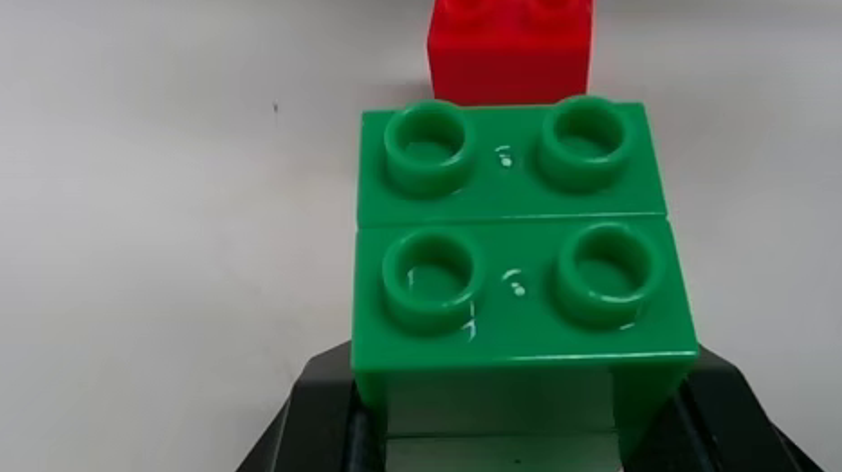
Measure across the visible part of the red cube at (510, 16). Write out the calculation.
Physical size ≈ 3.0 cm
Edge pixels: (433, 16), (592, 16)
Apparent size = 592 - 433 = 159 px
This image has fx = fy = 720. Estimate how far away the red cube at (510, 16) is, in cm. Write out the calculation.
Distance from the camera = focal length · physical size / apparent size = 720 · 3.0 / 159 = 13.6 cm
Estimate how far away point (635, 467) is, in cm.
9.0
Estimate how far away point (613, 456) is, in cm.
9.1
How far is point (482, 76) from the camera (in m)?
0.138
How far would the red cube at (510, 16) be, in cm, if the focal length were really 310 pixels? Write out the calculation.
Distance from the camera = focal length · physical size / apparent size = 310 · 3.0 / 159 = 5.8 cm
